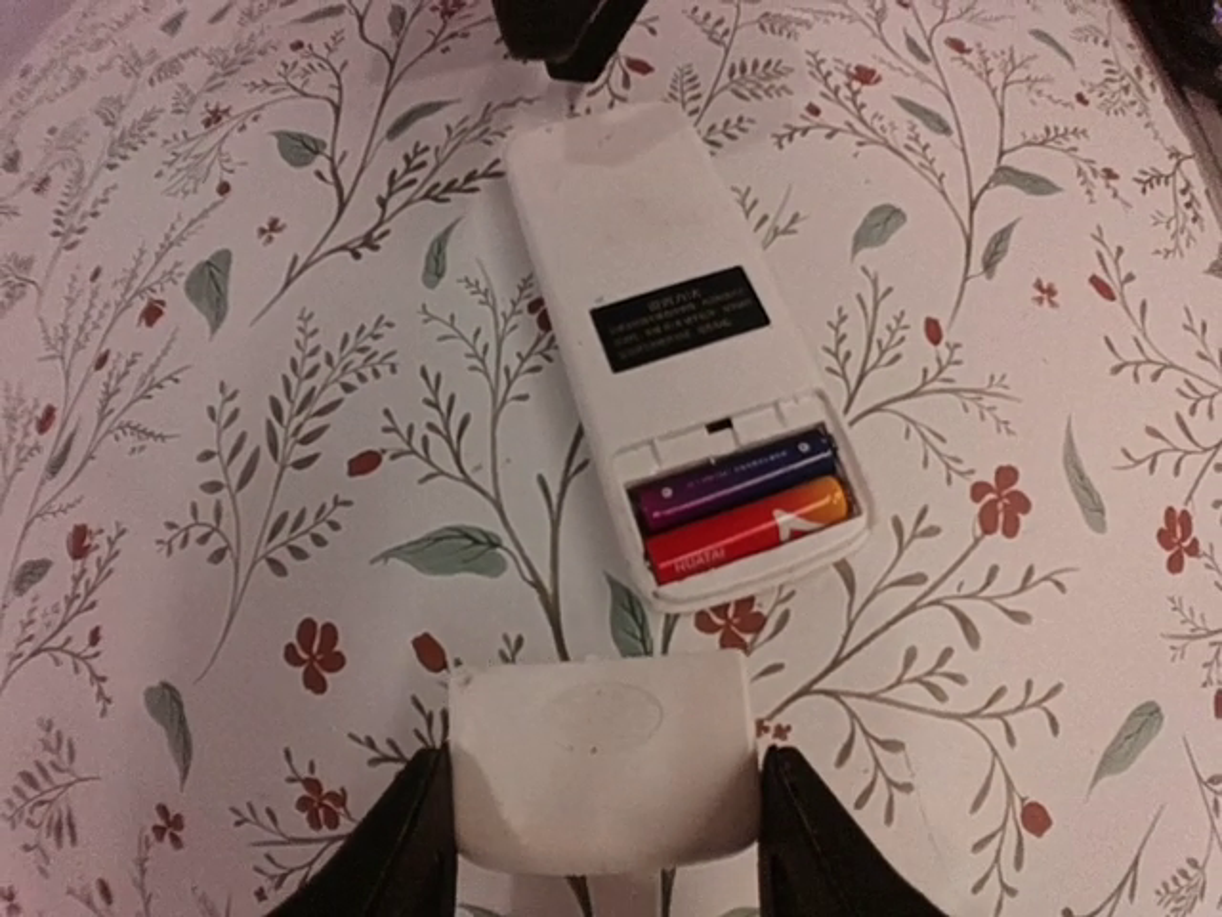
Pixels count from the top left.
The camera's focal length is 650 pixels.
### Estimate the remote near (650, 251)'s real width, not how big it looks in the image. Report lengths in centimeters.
5.1 centimeters

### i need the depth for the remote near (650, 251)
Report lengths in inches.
5.8 inches

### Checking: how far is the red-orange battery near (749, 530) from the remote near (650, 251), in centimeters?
6.8 centimeters

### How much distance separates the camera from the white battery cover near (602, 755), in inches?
3.6 inches

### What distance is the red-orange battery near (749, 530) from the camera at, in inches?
5.0 inches

